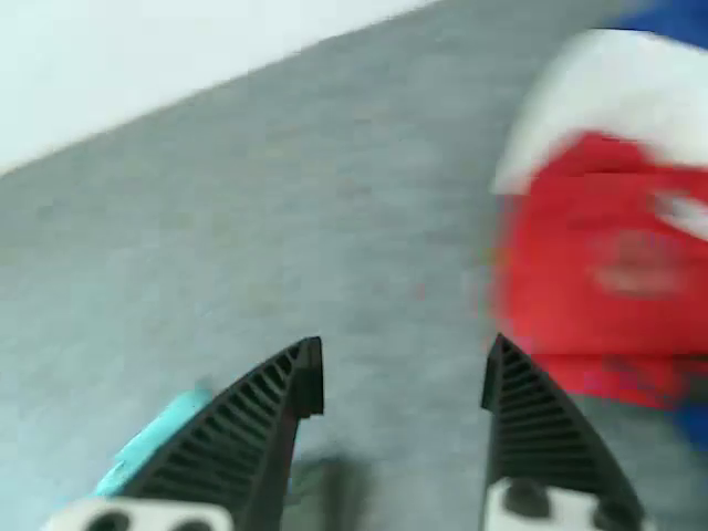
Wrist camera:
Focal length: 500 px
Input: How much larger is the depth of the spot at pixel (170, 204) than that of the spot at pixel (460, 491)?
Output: about 11.3 cm
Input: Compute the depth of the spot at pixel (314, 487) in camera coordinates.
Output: about 28.3 cm
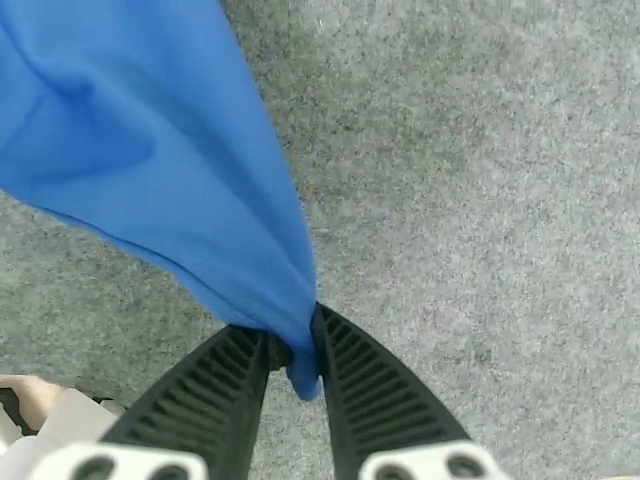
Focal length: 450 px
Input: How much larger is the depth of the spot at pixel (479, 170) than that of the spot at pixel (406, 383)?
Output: about 18.2 cm
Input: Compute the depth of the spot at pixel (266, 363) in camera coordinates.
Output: about 11.8 cm
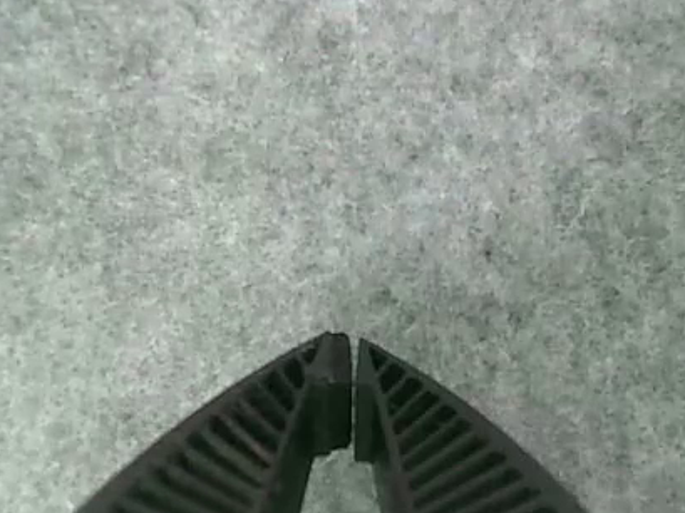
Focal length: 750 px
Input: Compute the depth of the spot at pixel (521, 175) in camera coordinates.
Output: about 14.0 cm
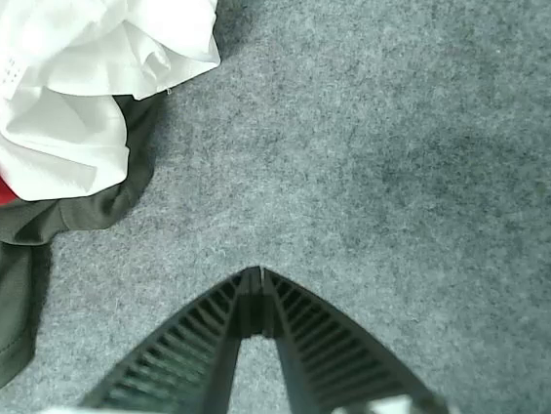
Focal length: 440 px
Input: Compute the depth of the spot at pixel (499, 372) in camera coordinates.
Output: about 20.1 cm
